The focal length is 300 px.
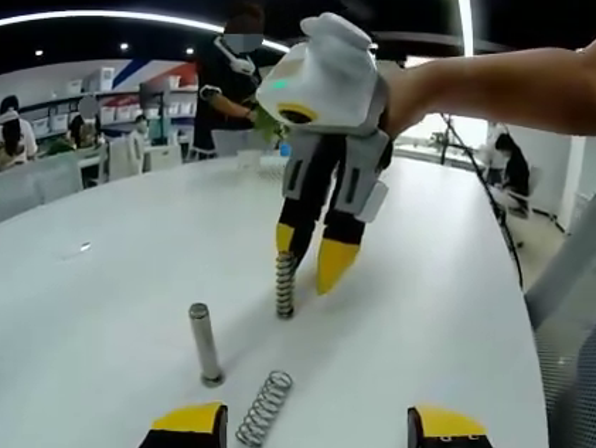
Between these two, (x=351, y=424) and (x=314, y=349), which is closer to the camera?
(x=351, y=424)

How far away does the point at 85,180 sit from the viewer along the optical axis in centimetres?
239.9

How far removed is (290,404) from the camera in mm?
156

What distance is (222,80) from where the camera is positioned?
132.7 cm

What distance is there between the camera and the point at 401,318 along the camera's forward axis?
24.2cm

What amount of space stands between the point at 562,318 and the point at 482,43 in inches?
191.53

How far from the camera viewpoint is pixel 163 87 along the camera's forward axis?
11.535 ft

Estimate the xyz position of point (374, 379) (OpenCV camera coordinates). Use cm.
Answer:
(5.0, 10.2, 17.5)

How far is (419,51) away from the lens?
4.304 metres

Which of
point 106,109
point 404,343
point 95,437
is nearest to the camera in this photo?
point 95,437

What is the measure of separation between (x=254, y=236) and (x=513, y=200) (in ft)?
9.583

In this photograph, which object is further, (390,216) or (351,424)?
(390,216)

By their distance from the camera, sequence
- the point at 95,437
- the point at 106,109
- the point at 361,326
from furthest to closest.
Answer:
the point at 106,109 > the point at 361,326 > the point at 95,437

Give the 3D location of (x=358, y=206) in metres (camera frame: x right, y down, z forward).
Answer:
(0.043, -0.013, 0.212)

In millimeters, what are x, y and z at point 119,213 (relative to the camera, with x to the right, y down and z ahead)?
(-379, -35, 558)

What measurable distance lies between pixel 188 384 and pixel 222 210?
0.413m

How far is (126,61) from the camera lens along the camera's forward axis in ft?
12.502

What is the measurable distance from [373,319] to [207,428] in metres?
0.191

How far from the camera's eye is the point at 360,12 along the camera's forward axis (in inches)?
145.49

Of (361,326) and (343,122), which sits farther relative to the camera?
(361,326)

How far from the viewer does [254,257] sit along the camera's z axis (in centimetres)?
35.6

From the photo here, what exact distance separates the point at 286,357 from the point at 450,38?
511.8cm

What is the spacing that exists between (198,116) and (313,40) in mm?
1468
